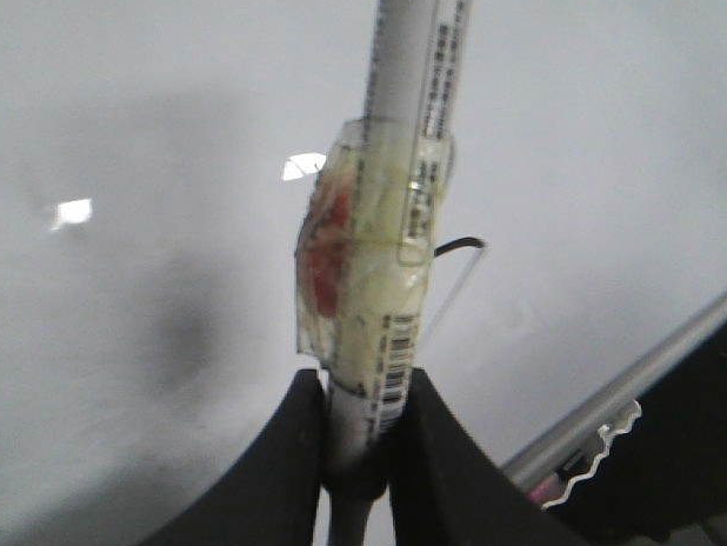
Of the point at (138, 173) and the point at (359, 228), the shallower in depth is the point at (359, 228).
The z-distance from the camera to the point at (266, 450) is 83 mm.
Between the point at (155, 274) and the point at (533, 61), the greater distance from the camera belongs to the point at (533, 61).
